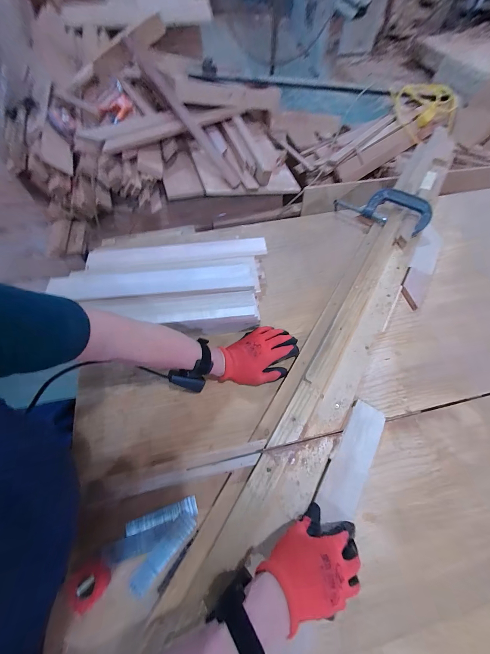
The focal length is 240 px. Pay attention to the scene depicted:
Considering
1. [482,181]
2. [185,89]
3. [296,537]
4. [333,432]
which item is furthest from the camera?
[482,181]

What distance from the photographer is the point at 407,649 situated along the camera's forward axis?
1.078 feet

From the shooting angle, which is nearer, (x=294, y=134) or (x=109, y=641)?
(x=109, y=641)

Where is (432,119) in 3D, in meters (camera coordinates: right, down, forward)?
(1.037, -1.147, 1.331)

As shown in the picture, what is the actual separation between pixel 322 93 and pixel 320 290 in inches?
56.43

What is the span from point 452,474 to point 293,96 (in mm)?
1779

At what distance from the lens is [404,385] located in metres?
0.504

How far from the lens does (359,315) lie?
0.547 m

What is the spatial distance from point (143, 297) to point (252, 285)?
23.0cm

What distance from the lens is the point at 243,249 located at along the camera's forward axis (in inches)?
24.04

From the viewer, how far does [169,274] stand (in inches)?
20.73

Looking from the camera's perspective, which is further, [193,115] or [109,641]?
[193,115]

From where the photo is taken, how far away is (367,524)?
0.394 metres

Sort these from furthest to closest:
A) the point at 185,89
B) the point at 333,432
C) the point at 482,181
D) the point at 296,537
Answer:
the point at 482,181 → the point at 185,89 → the point at 333,432 → the point at 296,537

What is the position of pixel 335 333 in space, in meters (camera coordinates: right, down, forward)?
(0.194, 0.014, 0.518)

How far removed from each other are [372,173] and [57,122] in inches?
54.32

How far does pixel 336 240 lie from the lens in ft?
2.287

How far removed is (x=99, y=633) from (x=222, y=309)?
20.59 inches

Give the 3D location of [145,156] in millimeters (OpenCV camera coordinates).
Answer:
(-370, -632, 891)

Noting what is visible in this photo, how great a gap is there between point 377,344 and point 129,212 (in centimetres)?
103.2

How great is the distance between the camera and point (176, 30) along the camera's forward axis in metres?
1.260

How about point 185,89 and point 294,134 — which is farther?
point 294,134

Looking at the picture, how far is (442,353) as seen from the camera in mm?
542
